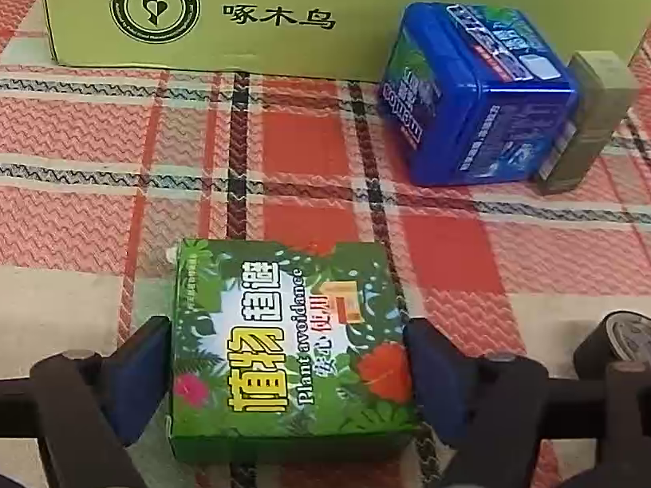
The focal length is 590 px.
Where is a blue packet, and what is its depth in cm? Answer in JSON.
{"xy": [477, 93], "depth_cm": 19.0}
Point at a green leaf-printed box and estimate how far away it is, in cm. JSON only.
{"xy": [290, 364], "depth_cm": 13.4}
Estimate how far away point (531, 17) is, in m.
0.237
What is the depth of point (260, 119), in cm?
23.7
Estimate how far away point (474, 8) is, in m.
0.220
